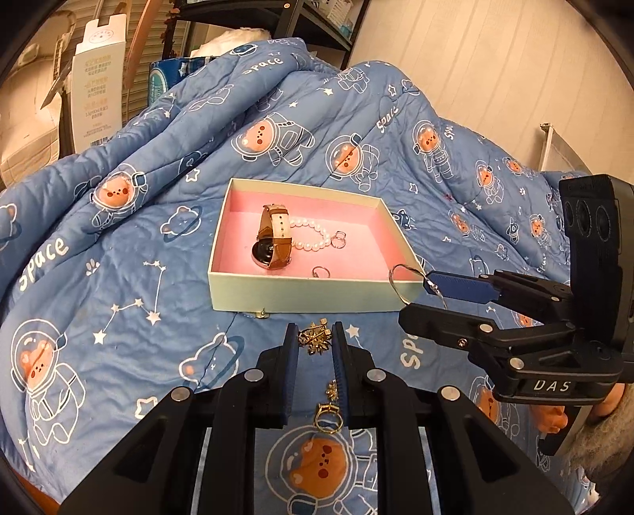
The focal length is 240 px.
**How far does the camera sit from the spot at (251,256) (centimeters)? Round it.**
25 cm

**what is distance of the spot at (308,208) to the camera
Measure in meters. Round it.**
0.31 m

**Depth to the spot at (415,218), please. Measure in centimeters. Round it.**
41 cm

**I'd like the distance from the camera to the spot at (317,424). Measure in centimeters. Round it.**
15 cm

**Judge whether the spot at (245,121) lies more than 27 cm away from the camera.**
Yep

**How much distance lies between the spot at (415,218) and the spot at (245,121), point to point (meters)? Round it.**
0.34 m

